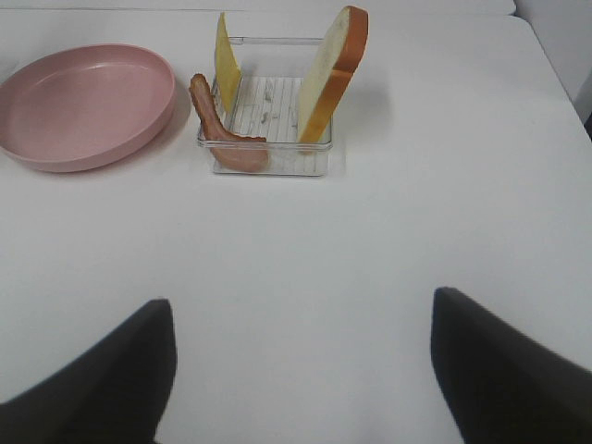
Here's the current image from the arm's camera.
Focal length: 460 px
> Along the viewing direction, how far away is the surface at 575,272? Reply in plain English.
39.9 centimeters from the camera.
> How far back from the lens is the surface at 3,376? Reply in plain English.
35.2 centimeters.
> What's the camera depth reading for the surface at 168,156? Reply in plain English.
It's 50.1 centimeters away.
